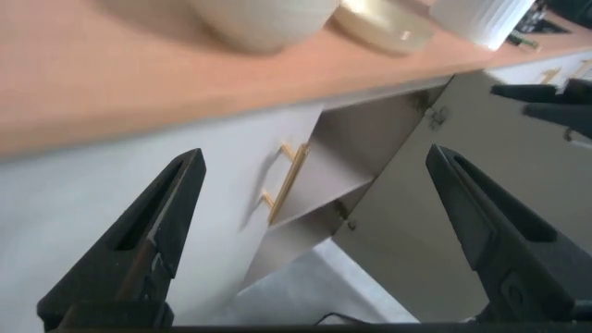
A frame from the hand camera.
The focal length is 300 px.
**Would pixel 341,260 be farther from the viewpoint than the bowl @ 264,18?**
yes

**Depth order question: does pixel 395,315 come after pixel 555,179 going away from the camera?**
yes

**How far off is pixel 567,158 from whoever took this picture? In cm, please. Just the number.**
53.7

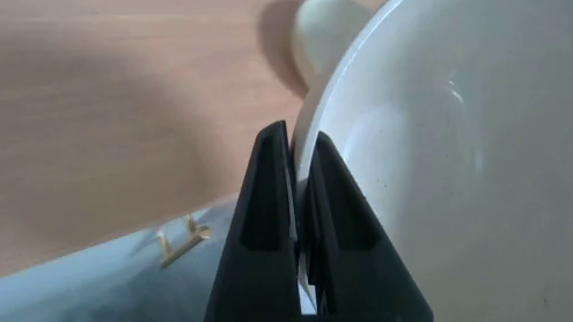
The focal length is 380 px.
**Would pixel 298,78 be farther from the viewpoint than pixel 114,7?**
yes

**Depth order question: does pixel 198,89 come after pixel 35,52 going away from the camera?**
yes

**How far off is pixel 221,51 from whoever took this picture? In cm, please. Just the number.**
31.3

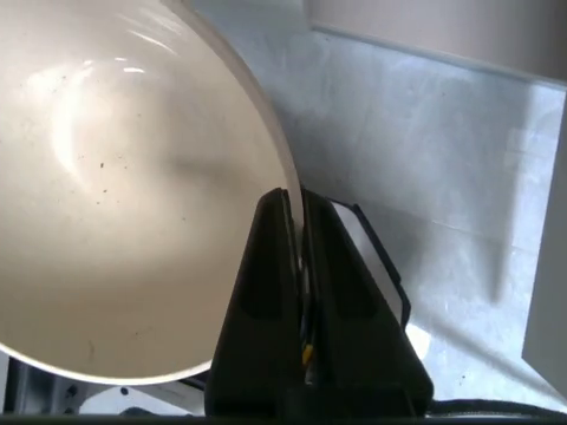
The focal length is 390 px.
**Would pixel 549,223 be farther from the viewpoint than pixel 483,280?**
no

**Depth order question: does pixel 542,269 come after pixel 547,404 going away from the camera?**
no

**How far off is pixel 532,132 from whoever took this picture? In cm, please. Just the number.**
67.1

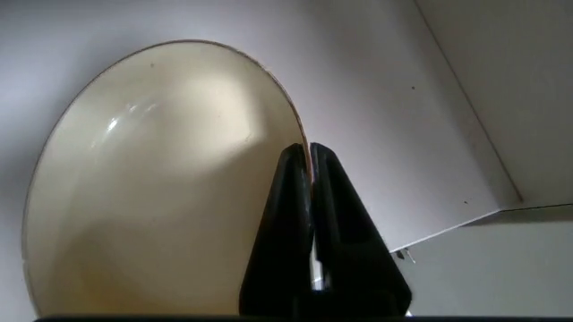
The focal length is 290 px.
**How far off is pixel 346,115 from whoever took this picture? In cm, please. Just the number.**
21.7

